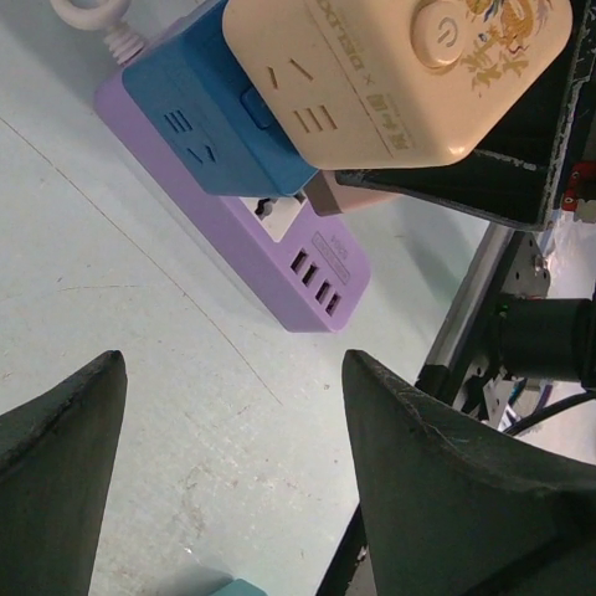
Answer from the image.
Q1. If this photo were flipped upside down, would the purple power strip located at <306, 272> appear below the blue adapter located at <185, 80>?
A. yes
B. no
A1. B

Q2. Shifting my gaze from the beige cube adapter located at <390, 77> to the blue adapter located at <185, 80> in this shot, do my eyes move left or right?
A. left
B. right
A2. A

Q3. As the camera sees it, on which side, right or left, is the blue adapter located at <185, 80> free to be touched without a sideways swipe also catching the beige cube adapter located at <390, 77>?
A. right
B. left
A3. B

Q4. Would `dist(the blue adapter located at <185, 80>) < dist(the purple power strip located at <306, 272>)` evaluate to true, with dist measured from the camera?
A. no
B. yes
A4. B

Q5. Suppose a cable pulls the blue adapter located at <185, 80> and the purple power strip located at <306, 272> toward the lens at the same speed. Does the purple power strip located at <306, 272> arrive first?
A. no
B. yes
A5. A

Q6. After mirroring the image top-to-bottom, which would appear higher, the purple power strip located at <306, 272> or the beige cube adapter located at <390, 77>?
A. the beige cube adapter
B. the purple power strip
A6. B

